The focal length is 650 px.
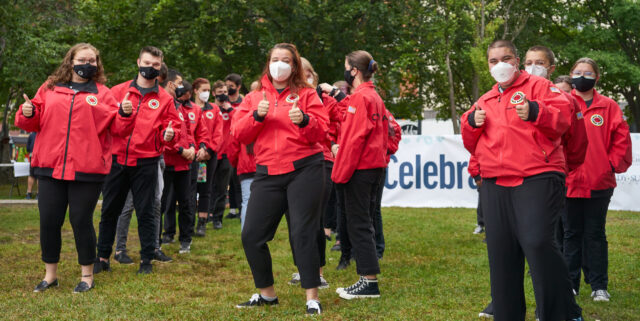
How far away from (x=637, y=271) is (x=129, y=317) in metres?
5.44

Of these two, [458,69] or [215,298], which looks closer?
[215,298]

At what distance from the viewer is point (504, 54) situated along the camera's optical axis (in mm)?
4242

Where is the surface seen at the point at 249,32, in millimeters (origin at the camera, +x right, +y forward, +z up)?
(-2419, 22266, 4392)

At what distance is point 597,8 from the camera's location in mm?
30875

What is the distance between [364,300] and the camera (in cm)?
579

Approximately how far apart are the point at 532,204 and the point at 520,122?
1.69 ft

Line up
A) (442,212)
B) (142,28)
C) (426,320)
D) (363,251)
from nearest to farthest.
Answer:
(426,320) < (363,251) < (442,212) < (142,28)

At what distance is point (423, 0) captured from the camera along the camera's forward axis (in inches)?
1009

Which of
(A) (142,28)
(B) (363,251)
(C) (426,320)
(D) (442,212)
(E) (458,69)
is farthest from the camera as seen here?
(E) (458,69)

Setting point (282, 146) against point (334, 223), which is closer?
point (282, 146)

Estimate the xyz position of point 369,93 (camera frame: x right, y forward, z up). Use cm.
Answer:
(45, 591, 61)

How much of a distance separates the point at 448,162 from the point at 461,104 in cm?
2344

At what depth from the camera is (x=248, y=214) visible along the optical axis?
520cm

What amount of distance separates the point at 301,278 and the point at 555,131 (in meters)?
2.36

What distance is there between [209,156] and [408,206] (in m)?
6.82

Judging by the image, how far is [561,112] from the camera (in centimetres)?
402

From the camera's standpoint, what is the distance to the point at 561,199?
4.06m

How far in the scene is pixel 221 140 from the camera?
9.80m

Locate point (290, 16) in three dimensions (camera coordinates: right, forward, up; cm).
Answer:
(-97, 2138, 474)

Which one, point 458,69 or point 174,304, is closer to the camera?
point 174,304

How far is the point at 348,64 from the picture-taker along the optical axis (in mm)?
6184

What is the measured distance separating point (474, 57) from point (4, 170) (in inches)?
719
